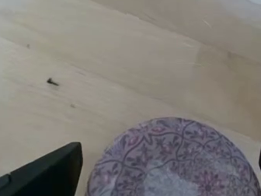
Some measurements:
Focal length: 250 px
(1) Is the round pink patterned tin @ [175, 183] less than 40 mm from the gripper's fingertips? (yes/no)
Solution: yes
